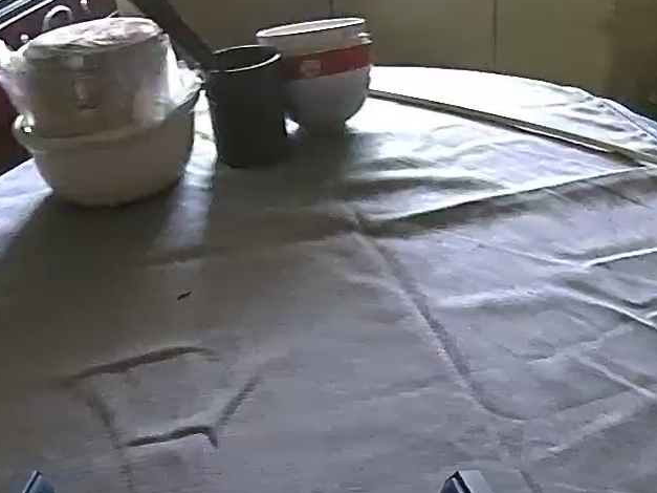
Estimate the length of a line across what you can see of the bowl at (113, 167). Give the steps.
Actual size ≈ 14.7 cm
Edge pixels: (36, 167), (193, 136)
Size in the image = sqrt((193 - 36)^2 + (167 - 136)^2) = 160 px
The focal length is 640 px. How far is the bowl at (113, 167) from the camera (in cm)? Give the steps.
Distance from the camera = focal length * actual size / size in the image = 640 * 14.7 / 160 = 58.8 cm
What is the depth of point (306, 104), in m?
0.620
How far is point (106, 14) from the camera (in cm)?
118.2
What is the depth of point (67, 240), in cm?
54.3
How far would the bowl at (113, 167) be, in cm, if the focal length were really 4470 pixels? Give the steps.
Distance from the camera = focal length * actual size / size in the image = 4470 * 14.7 / 160 = 410.7 cm
